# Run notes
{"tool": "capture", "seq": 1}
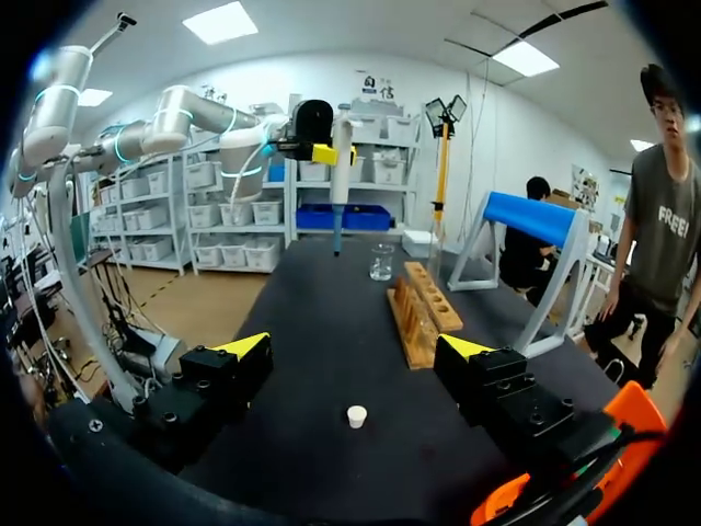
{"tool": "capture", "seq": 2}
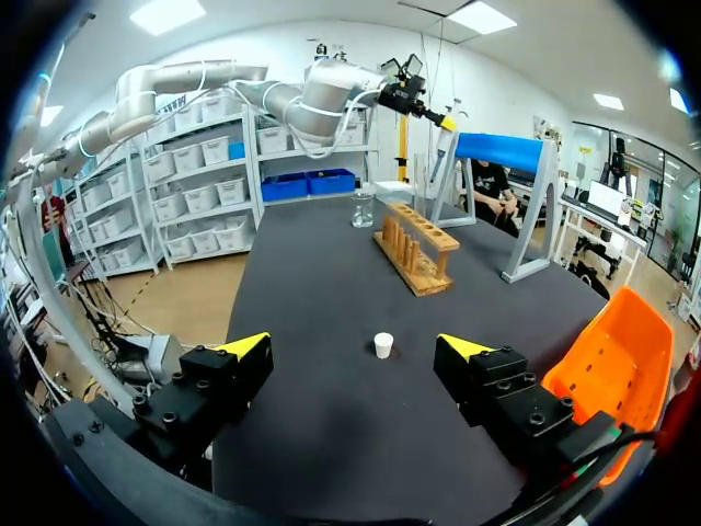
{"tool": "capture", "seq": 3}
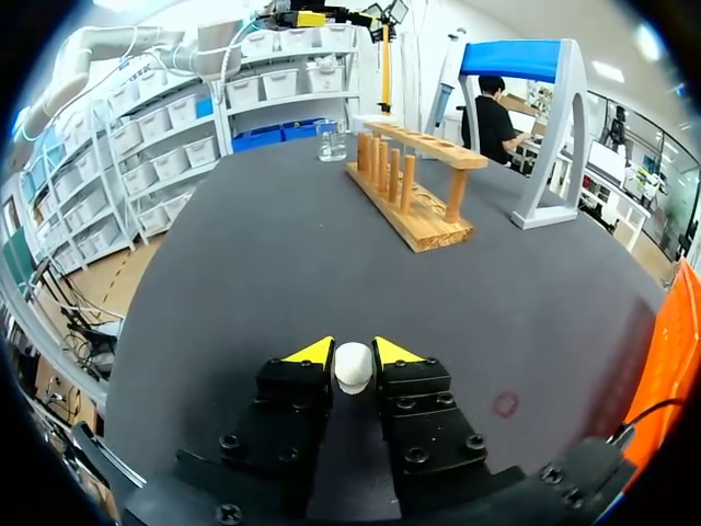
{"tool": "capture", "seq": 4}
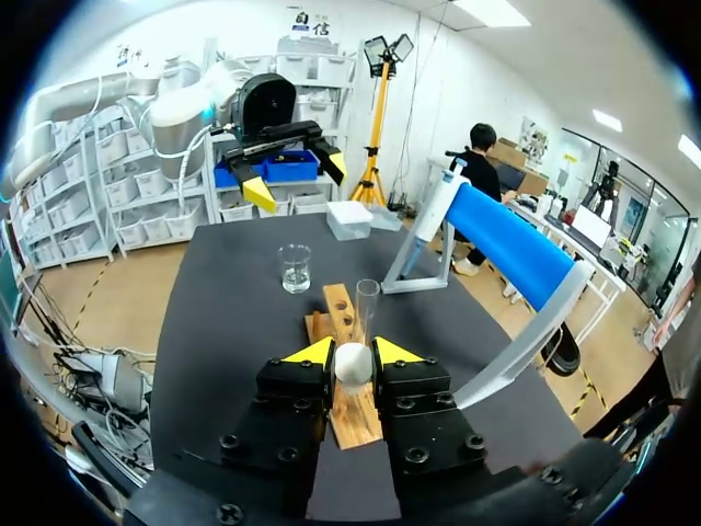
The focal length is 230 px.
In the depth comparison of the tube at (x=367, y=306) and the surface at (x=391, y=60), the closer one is the tube at (x=367, y=306).
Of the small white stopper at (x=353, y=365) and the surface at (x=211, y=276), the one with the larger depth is the surface at (x=211, y=276).
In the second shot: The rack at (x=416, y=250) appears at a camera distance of 0.37 m.
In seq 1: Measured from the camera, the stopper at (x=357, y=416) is 0.21 m away.
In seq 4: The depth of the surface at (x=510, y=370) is 0.30 m.
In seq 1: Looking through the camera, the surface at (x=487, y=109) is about 2.21 m away.
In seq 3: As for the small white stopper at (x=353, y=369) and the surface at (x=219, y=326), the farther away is the surface at (x=219, y=326).
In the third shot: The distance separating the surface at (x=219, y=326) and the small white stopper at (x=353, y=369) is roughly 0.11 m.
